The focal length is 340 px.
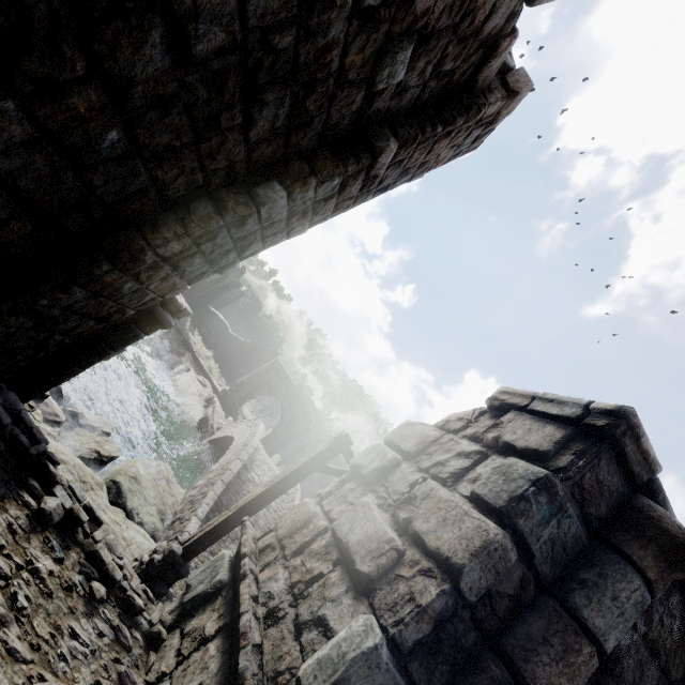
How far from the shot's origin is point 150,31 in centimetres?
177

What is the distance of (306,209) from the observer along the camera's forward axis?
4.16 metres

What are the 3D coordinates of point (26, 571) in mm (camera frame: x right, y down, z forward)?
(-2675, 1932, 2896)

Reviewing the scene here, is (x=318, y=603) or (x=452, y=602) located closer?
(x=452, y=602)

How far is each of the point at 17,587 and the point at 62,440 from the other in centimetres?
784

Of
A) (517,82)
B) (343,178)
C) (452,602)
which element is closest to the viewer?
(452,602)

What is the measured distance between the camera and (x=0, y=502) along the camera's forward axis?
3012 mm

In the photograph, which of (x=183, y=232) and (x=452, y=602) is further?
(x=183, y=232)

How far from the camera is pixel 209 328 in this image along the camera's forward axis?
41562mm

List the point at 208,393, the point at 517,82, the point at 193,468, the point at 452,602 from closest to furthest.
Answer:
the point at 452,602, the point at 517,82, the point at 193,468, the point at 208,393

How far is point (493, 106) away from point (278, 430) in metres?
31.4

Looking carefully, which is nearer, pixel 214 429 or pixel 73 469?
pixel 73 469

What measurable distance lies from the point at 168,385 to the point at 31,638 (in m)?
23.3

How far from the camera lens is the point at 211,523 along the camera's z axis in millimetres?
6277

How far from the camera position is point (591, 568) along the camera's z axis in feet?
9.12

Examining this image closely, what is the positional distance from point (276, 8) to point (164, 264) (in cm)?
239

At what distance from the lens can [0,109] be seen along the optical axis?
173 centimetres

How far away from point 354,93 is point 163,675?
5706 millimetres

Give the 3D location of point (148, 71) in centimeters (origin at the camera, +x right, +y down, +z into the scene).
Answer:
(-111, -154, 195)

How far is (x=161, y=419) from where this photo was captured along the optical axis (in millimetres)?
20562

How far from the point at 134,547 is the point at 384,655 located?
7.71 m

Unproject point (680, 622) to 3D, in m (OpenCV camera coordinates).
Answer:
(3.18, 2.63, 3.22)

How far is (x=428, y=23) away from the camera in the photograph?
281 centimetres
